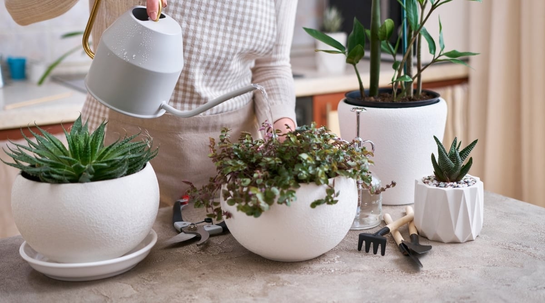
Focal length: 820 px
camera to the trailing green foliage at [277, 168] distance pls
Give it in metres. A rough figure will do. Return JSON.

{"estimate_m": 1.1}

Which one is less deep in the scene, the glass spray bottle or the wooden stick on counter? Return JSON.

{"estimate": "glass spray bottle"}

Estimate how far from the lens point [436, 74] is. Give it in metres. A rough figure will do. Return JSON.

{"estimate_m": 2.7}

